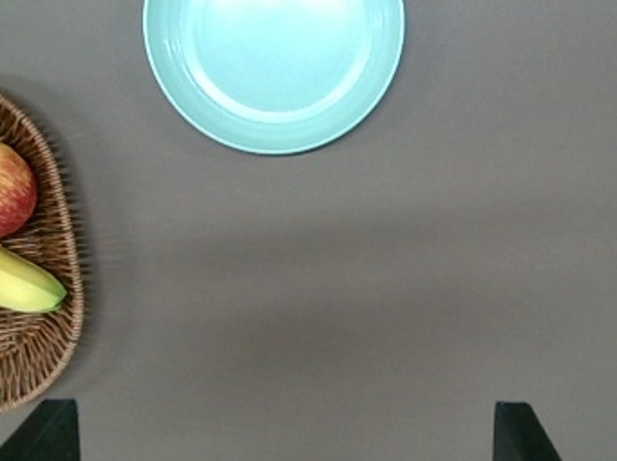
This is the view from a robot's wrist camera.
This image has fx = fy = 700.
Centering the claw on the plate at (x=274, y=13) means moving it 3.6 cm left and 13.6 cm up.
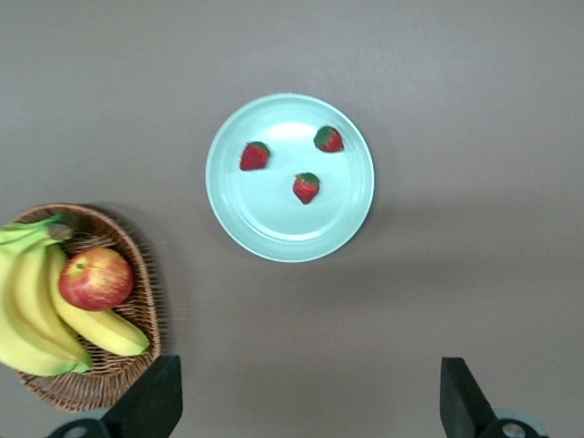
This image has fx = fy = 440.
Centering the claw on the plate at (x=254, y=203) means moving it 9.5 cm left and 2.5 cm up.
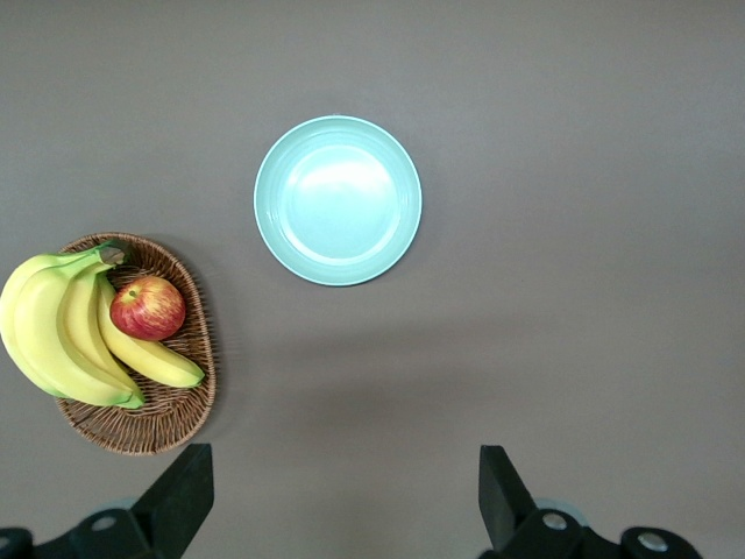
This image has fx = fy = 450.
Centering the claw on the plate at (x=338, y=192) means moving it 3.6 cm left and 13.9 cm up.
